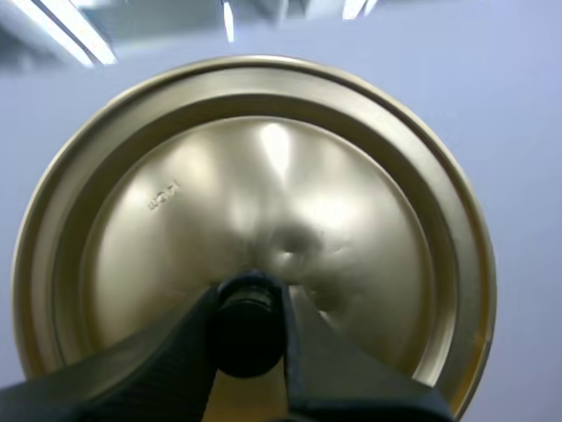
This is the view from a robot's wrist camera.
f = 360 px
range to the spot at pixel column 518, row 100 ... 0.333m
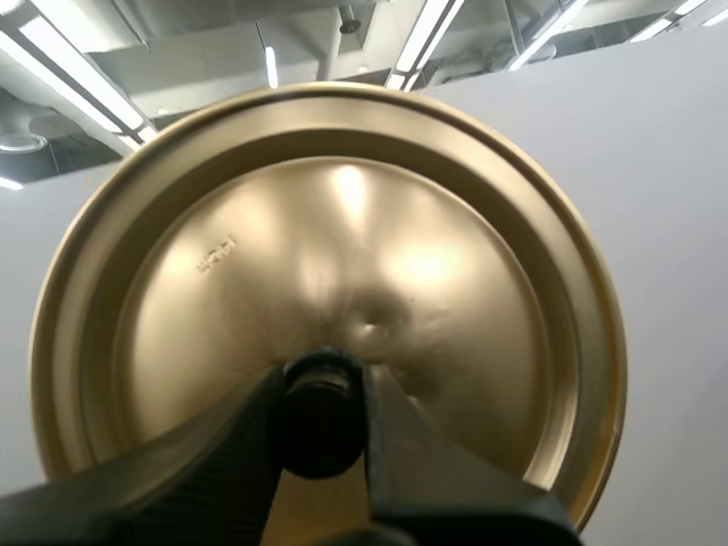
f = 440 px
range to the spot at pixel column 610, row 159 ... 0.392m
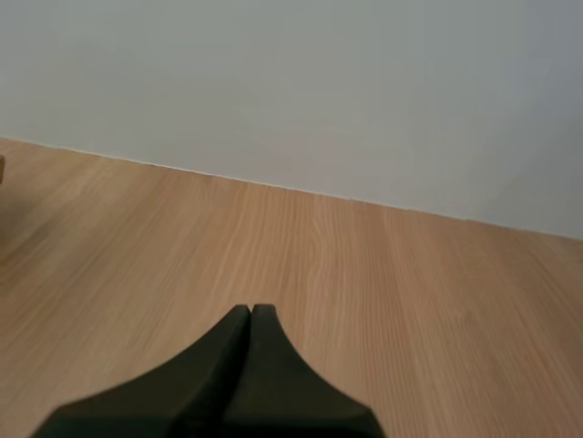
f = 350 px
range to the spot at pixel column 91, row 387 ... 0.213m
